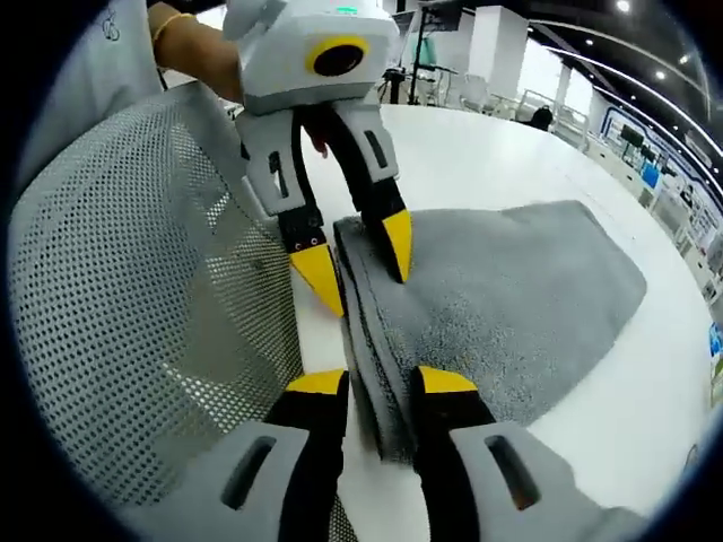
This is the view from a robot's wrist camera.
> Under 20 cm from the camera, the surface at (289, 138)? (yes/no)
yes
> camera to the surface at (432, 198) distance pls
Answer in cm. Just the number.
25.2
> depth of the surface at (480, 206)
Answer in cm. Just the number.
25.1
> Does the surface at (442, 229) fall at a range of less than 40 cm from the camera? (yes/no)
yes
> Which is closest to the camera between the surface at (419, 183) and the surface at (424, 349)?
surface at (424, 349)
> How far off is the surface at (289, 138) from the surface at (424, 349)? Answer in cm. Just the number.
13.9
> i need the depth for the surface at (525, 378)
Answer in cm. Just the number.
10.6
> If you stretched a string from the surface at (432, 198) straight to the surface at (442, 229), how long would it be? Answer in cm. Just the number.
7.7
